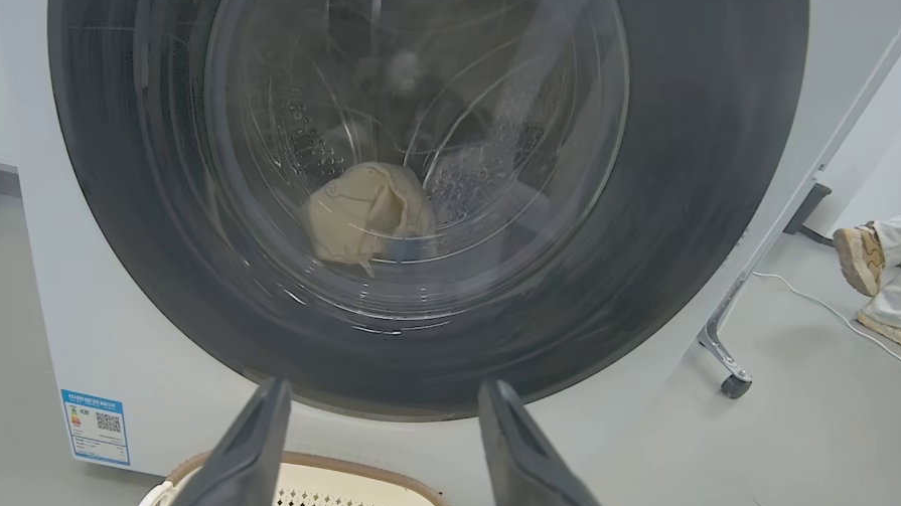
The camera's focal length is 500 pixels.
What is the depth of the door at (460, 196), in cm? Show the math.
True size ≈ 47.2 cm
Endpoints: (83, 196), (763, 196)
Size in the image = 763 − 83 = 680 px
Depth = focal length × true size / size in the image = 500 × 47.2 / 680 = 34.7 cm
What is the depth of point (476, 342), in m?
0.418
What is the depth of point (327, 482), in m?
0.517
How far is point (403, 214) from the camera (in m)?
0.472
